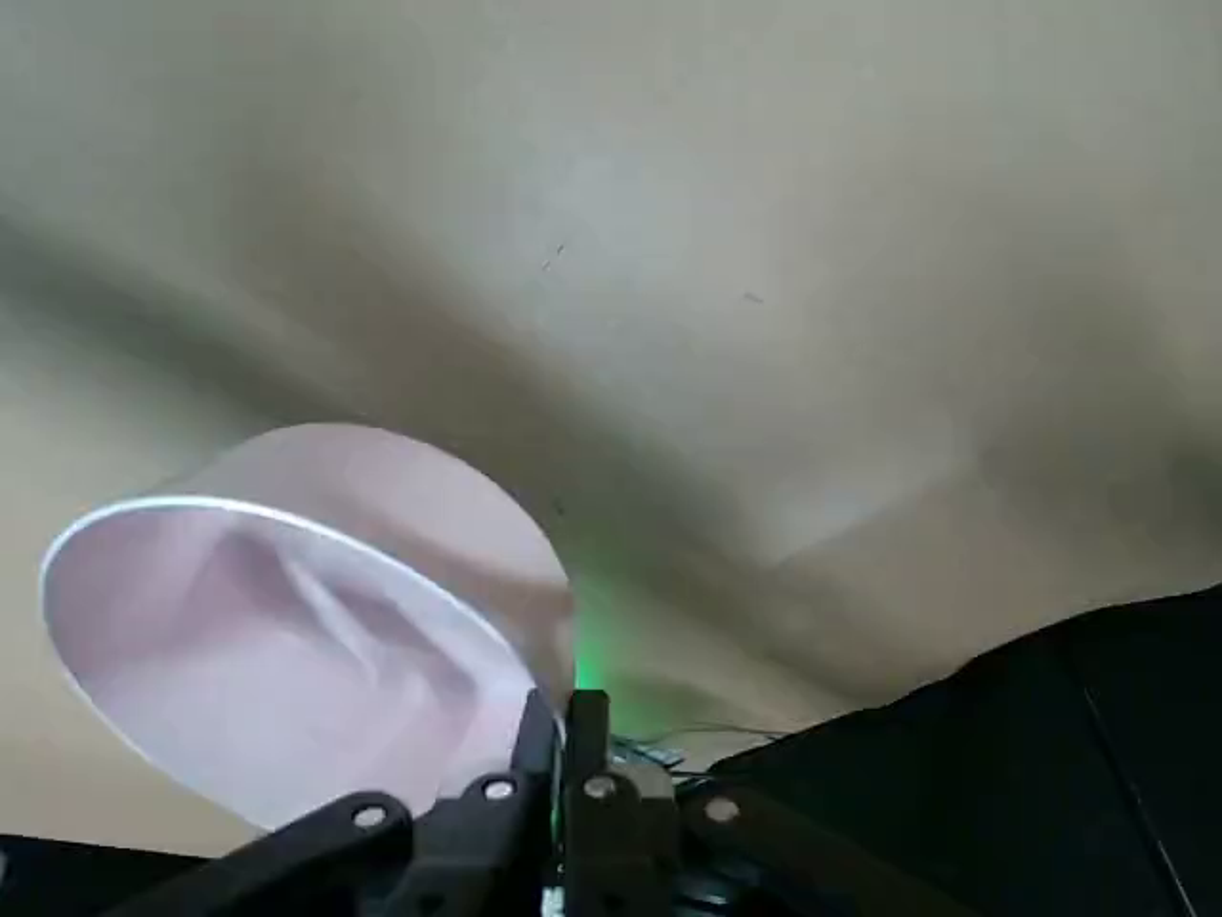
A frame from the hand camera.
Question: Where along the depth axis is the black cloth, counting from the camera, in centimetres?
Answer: approx. 69.4 cm

